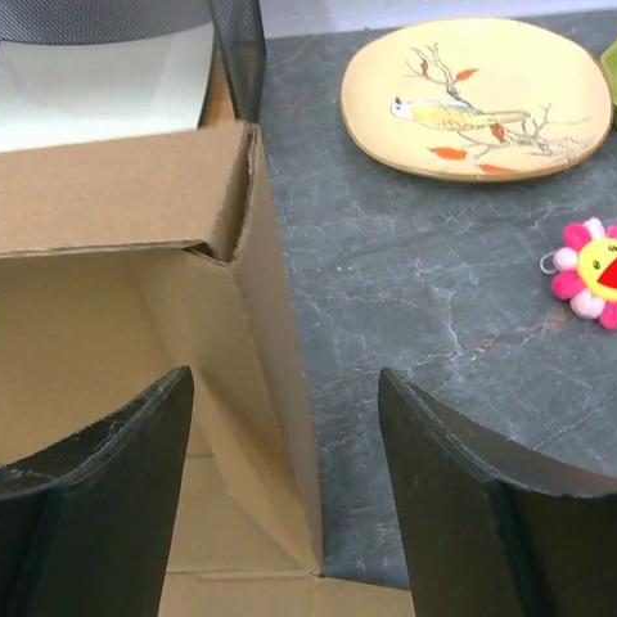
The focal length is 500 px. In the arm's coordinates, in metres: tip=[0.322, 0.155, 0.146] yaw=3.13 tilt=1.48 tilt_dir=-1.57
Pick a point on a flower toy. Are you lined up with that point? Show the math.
Flower toy: at (612, 275)
Spot straight below the gripper: (319, 491)
Offset right in the picture ≈ 0.173 m
Offset up in the picture ≈ 0.109 m
Picture right, in the arm's axes = (cos(yaw), sin(yaw)) = (cos(3.13), sin(3.13)) = (-1.000, 0.012)
Picture up, in the arm's axes = (-sin(yaw), cos(yaw)) = (-0.012, -1.000)
Move = offset right * picture right + offset up * picture up = 0.173 * (-1.000, 0.012) + 0.109 * (-0.012, -1.000) = (-0.174, -0.107) m
Target = tip + move = (0.322, 0.155) + (-0.174, -0.107) = (0.148, 0.048) m
Distance to move = sqrt((-0.174)^2 + (-0.107)^2) = 0.204 m
Lined up (within 0.02 m)? 0.204 >= 0.02, so no
